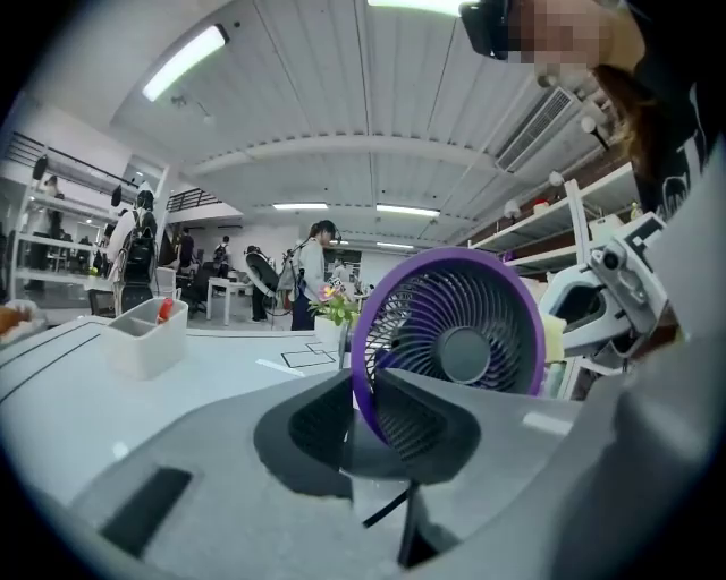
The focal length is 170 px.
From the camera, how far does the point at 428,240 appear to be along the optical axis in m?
4.73

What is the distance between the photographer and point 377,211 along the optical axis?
3.87 meters

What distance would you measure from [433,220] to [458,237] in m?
1.21

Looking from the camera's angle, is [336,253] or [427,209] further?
[336,253]

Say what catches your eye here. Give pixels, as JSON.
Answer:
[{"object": "purple ring", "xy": [361, 391]}, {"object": "white bin", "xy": [149, 334]}]

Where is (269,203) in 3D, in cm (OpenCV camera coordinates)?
(-236.8, -206.2, 375.4)

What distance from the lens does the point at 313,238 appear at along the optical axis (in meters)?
1.44

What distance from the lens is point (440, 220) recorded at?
3.87 meters

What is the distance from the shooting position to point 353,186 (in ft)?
10.12

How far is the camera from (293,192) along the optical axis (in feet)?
10.86

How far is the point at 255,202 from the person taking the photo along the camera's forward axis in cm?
367.2

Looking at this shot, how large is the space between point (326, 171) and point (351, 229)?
2316 mm

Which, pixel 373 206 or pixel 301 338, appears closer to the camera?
pixel 301 338

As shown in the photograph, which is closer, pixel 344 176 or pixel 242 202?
pixel 344 176

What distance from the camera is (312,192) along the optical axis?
10.924 feet

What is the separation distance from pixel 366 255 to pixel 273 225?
2.72m

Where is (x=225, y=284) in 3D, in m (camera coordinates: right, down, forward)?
(-2.459, 0.000, 2.559)

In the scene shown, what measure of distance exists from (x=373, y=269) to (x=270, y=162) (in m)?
3.44
